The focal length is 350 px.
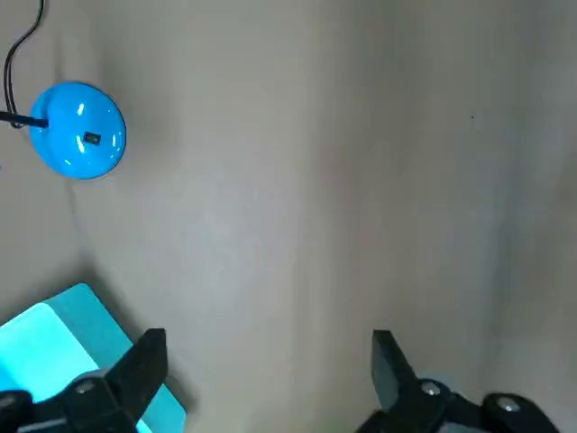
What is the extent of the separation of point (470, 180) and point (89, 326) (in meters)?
0.634

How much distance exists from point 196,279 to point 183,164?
7.41 inches

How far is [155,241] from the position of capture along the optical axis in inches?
22.32

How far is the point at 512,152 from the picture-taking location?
54.1 centimetres

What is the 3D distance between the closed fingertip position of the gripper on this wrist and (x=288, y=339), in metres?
0.473

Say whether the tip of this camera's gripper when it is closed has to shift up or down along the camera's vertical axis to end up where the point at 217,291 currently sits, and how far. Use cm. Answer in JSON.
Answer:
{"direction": "down", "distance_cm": 6.7}

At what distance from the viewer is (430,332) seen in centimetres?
60.2

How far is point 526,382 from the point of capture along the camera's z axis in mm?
623

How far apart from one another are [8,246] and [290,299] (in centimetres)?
47.1

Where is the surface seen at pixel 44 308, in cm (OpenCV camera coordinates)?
(-34.9, 12.3, 49.3)

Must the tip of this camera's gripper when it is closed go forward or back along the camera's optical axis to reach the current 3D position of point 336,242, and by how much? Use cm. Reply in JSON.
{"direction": "forward", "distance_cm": 41.3}

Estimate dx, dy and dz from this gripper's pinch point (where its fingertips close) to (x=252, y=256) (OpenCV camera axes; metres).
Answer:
(-0.052, 0.007, 0.417)

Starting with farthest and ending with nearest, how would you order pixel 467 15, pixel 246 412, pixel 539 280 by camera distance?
pixel 246 412
pixel 539 280
pixel 467 15

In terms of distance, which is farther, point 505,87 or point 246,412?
point 246,412

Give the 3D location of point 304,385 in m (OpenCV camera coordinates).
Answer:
(0.025, 0.293, 0.622)

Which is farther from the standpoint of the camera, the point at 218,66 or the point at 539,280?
the point at 539,280

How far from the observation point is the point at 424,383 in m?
0.099

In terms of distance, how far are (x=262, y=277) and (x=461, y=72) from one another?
1.440 feet

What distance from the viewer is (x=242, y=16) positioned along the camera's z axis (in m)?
0.499

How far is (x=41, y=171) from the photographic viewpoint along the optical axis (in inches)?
21.37

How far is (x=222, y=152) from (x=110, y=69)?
0.202m

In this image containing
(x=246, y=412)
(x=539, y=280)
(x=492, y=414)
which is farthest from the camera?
(x=246, y=412)

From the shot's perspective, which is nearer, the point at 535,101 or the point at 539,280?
the point at 535,101

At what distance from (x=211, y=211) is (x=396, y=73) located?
35.1cm

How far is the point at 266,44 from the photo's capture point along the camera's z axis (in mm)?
507

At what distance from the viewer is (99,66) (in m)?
0.511

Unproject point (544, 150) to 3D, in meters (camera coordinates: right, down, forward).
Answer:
(0.396, -0.111, 0.540)
